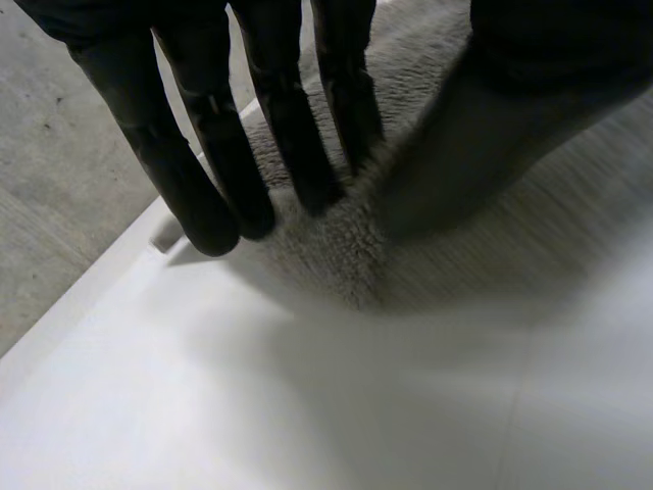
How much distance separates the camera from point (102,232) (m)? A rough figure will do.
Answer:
Somewhere near 0.53 m.
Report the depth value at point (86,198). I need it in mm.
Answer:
Point (86,198) sits about 517 mm away.
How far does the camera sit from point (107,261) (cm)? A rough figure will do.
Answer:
It's 49 cm away.
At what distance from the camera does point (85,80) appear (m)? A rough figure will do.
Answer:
I'd say 0.52 m.
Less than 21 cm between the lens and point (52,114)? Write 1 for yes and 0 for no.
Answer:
0
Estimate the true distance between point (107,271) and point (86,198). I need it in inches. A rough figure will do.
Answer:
About 5 in.
